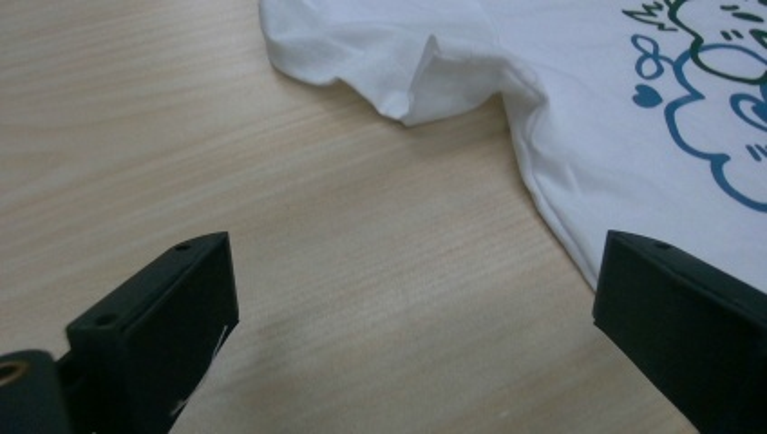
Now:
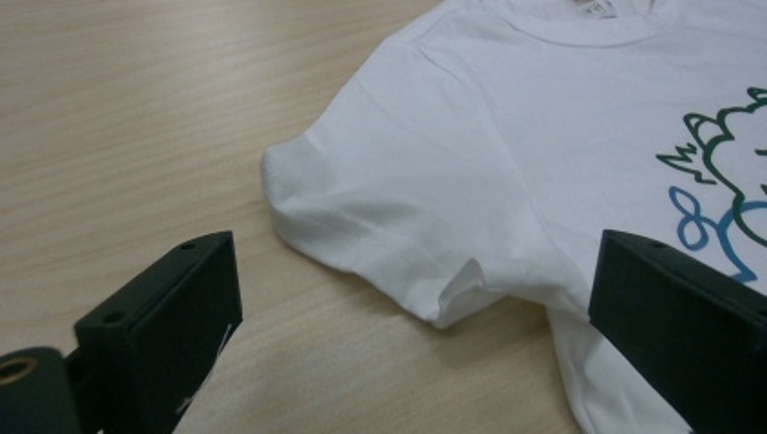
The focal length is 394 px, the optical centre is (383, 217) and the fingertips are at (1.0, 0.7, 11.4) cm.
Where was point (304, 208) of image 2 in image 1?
[296, 37]
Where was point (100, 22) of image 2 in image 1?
out of view
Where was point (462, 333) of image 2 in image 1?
[431, 135]
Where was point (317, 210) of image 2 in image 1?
[307, 37]
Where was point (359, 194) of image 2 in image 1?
[343, 28]
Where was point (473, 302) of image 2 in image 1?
[436, 98]
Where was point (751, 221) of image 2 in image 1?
[707, 58]
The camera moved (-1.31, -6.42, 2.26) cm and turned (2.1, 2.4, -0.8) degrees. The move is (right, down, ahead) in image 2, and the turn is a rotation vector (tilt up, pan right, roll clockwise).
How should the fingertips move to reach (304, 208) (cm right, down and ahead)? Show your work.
Same point in image 1: (296, 37)
Lens distortion: small
Without the rotation = (296, 37) rotated by (-2.1, -2.4, 0.8) degrees = (282, 51)
Shift in y = 51 − 208 = -157 px
Pixels from centre = 51 − 217 = -166 px
Depth = (focal length × move down − pixels from centre × move ahead) / shift = (394 × (-6.42) − (-166) × 2.26) / (-157) = (-2529.48 − (-375.16)) / (-157) = -2154.32 / (-157) = 13.7 cm
Right of the camera = (x − centre x) × depth / focal length = (304 − 383) × 13.7 / 394 = -2.7 cm
Down from the camera = (y − centre y) × depth / focal length = (208 − 217) × 13.7 / 394 = -0.3 cm
Offset = (right, down, depth) − fingertips = (-2.7, -0.3, 13.7) − (1.0, 0.7, 11.4) = (-3.7, -1.0, 2.3) cm
Would the fingertips close on that exact spot? no
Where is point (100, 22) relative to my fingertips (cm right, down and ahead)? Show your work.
Same point in image 1: out of view, so can't triangulate
Estimated depth ≈ 20.8 cm
Right of the camera ≈ -15.1 cm
Down from the camera ≈ -10.4 cm
Offset = (right, down, depth) − fingertips = (-15.1, -10.4, 20.8) − (1.0, 0.7, 11.4) = (-16.1, -11.1, 9.4) cm
Would the fingertips close on that exact spot? no
